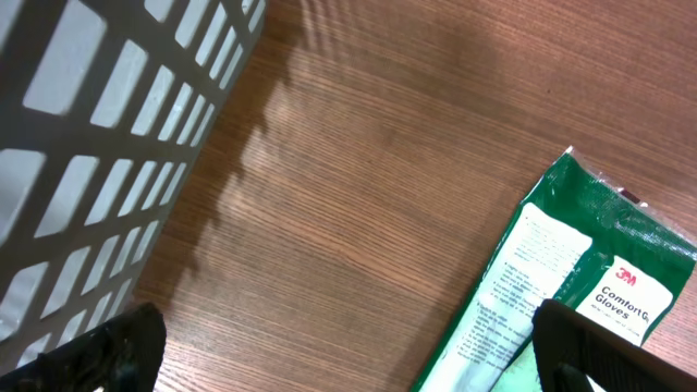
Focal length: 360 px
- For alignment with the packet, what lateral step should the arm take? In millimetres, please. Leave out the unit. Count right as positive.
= 165
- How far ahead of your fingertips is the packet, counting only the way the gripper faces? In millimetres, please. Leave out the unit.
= 132
